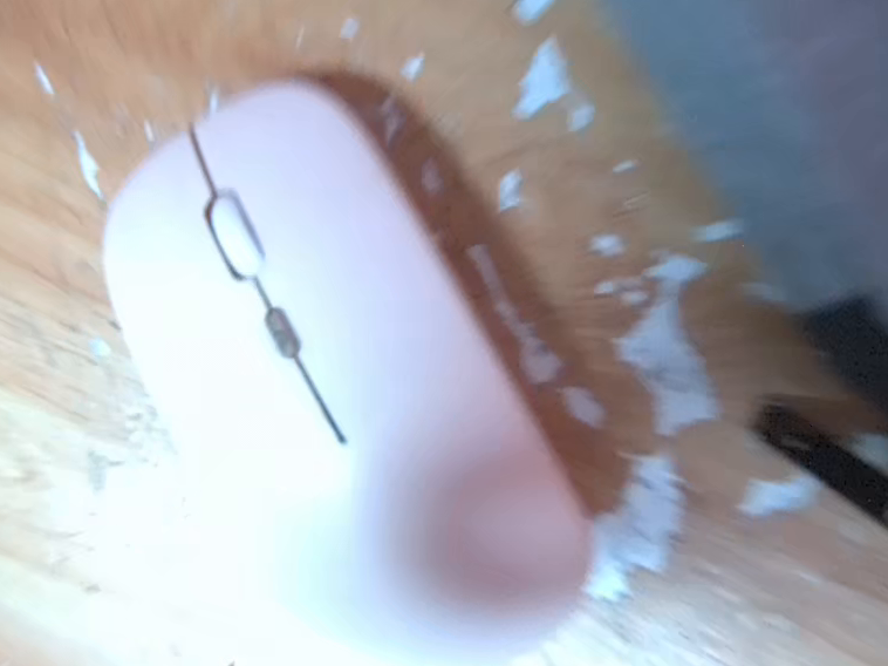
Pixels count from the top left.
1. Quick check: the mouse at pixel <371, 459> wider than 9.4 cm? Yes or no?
no
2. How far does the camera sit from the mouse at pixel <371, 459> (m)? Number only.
0.136
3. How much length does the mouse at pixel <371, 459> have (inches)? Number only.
4.1
